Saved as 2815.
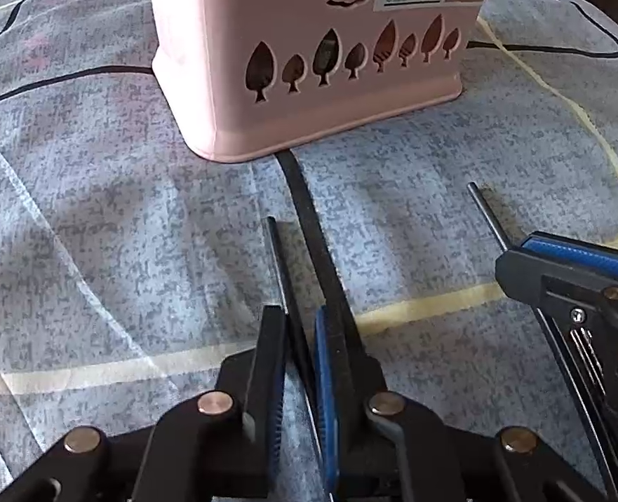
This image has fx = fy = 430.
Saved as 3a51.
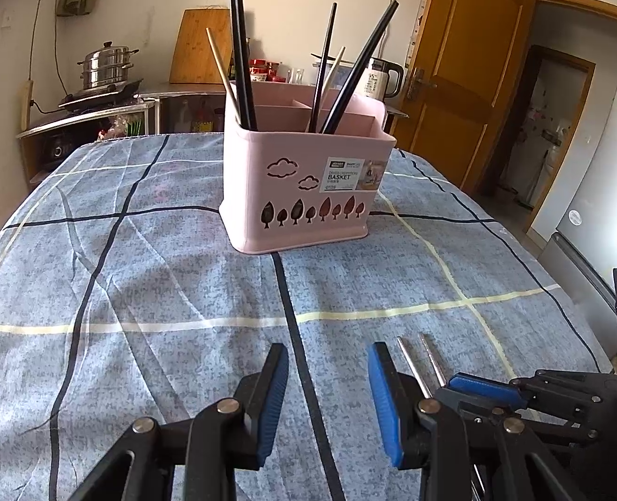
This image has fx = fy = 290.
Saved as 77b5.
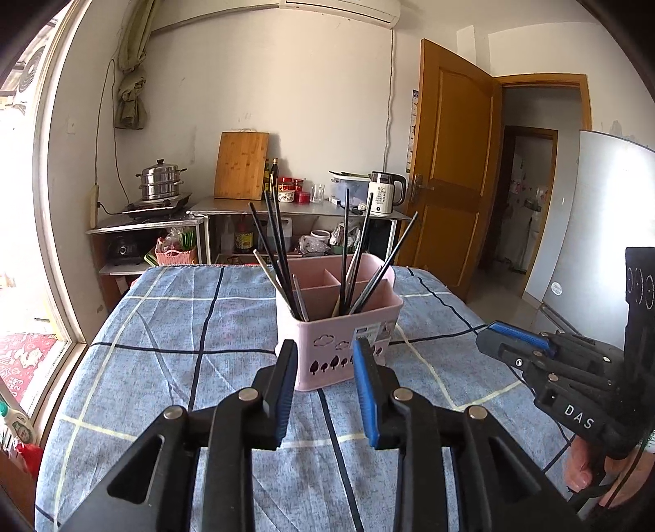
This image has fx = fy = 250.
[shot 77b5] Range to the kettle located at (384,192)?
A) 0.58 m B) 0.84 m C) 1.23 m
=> C)
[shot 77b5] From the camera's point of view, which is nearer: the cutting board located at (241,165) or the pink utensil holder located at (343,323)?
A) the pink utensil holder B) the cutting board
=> A)
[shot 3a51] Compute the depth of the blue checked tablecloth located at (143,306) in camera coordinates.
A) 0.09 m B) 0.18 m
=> B)
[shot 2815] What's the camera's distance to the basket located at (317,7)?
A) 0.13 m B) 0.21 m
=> A)
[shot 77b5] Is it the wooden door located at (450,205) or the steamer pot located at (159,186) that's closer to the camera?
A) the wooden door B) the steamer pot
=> B)
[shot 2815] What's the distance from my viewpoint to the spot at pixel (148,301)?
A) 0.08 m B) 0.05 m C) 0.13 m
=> C)
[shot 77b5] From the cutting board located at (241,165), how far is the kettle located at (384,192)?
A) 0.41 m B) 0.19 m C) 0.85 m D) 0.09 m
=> C)
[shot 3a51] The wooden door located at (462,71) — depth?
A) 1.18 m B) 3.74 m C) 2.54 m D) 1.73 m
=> A)
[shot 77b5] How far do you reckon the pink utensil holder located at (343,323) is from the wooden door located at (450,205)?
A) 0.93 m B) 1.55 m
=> B)
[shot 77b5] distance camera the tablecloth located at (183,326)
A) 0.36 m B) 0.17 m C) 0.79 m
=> A)
